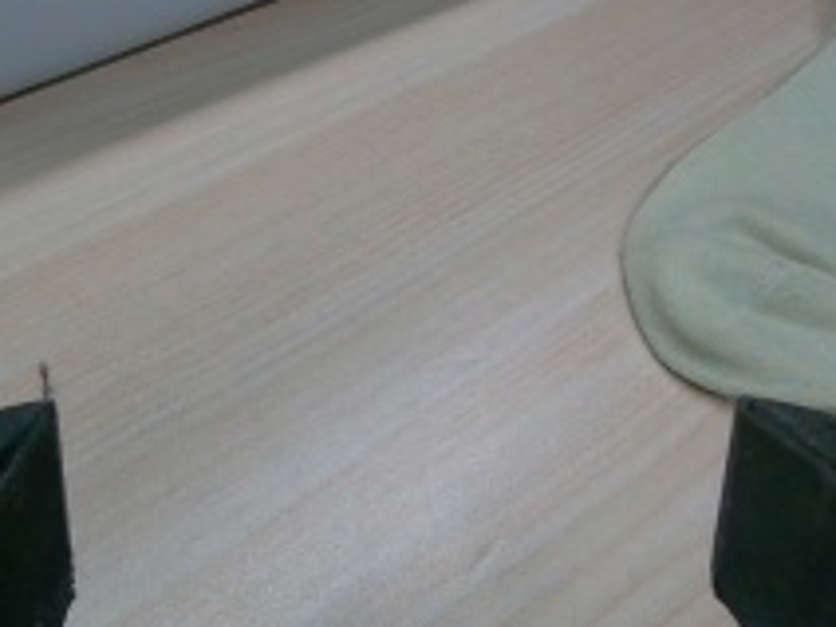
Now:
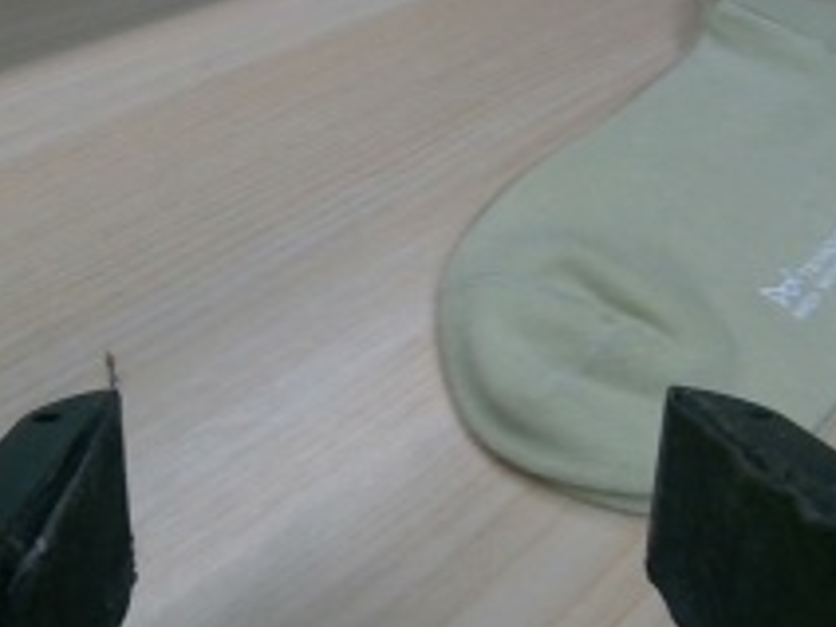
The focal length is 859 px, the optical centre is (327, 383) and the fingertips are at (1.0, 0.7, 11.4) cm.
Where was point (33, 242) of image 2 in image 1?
[279, 225]
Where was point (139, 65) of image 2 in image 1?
[347, 81]
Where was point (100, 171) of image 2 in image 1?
[326, 167]
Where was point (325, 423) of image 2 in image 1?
[533, 360]
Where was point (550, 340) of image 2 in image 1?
[728, 283]
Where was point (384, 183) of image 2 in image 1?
[565, 165]
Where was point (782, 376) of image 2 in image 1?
out of view
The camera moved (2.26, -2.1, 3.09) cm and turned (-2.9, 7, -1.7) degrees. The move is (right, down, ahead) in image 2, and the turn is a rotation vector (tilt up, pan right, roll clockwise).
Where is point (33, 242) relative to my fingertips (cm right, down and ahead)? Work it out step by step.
In image 1: (279, 225)
Lens distortion: small
Corrected for the turn = (279, 225) rotated by (2.9, -7, 1.7) degrees = (177, 174)
Disparity in x = 177 − 33 = 144 px
Pixels from centre = 177 − 327 = -150 px
Depth = (focal length × move right − pixels from centre × move ahead) ÷ disparity = (859 × 2.26 − (-150) × 3.09) ÷ 144 = (1941.34 − (-463.5)) ÷ 144 = 2404.84 ÷ 144 = 16.7 cm
Right of the camera = (x − centre x) × depth ÷ focal length = (33 − 327) × 16.7 ÷ 859 = -5.7 cm
Down from the camera = (y − centre y) × depth ÷ focal length = (242 − 383) × 16.7 ÷ 859 = -2.7 cm
From the fingertips = (right, down, depth) − fingertips = (-5.7, -2.7, 16.7) − (1.0, 0.7, 11.4) = (-6.7, -3.4, 5.3) cm
Between the fingers? no
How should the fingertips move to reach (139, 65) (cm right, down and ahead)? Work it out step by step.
In image 1: (347, 81)
Lens distortion: small
Corrected for the turn = (347, 81) rotated by (2.9, -7, 1.7) degrees = (251, 29)
Disparity in x = 251 − 139 = 112 px
Pixels from centre = 251 − 327 = -76 px
Depth = (focal length × move right − pixels from centre × move ahead) ÷ disparity = (859 × 2.26 − (-76) × 3.09) ÷ 112 = (1941.34 − (-234.84)) ÷ 112 = 2176.18 ÷ 112 = 19.4 cm
Right of the camera = (x − centre x) × depth ÷ focal length = (139 − 327) × 19.4 ÷ 859 = -4.2 cm
Down from the camera = (y − centre y) × depth ÷ focal length = (65 − 383) × 19.4 ÷ 859 = -7.2 cm
From the fingertips = (right, down, depth) − fingertips = (-4.2, -7.2, 19.4) − (1.0, 0.7, 11.4) = (-5.2, -7.9, 8.0) cm
Between the fingers? no
